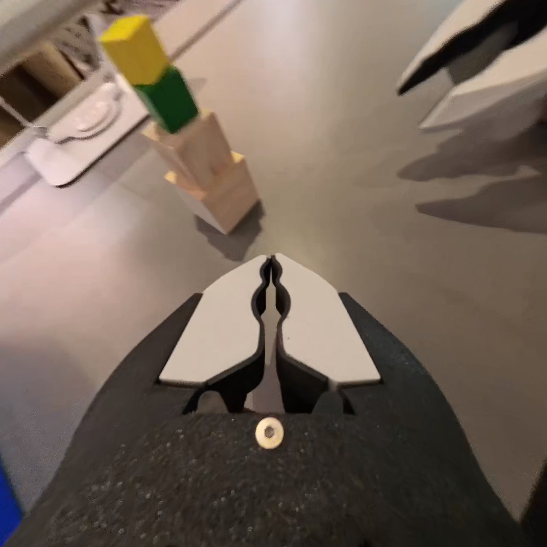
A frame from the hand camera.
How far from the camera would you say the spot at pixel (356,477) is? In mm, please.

The spot at pixel (356,477) sits about 43 mm away.

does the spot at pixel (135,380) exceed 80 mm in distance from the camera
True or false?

False

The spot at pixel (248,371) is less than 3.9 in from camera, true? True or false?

True

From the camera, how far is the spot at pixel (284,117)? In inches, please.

The camera is 10.5 in from the spot at pixel (284,117).

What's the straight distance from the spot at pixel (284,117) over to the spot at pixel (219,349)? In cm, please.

Looks like 28.4 cm.

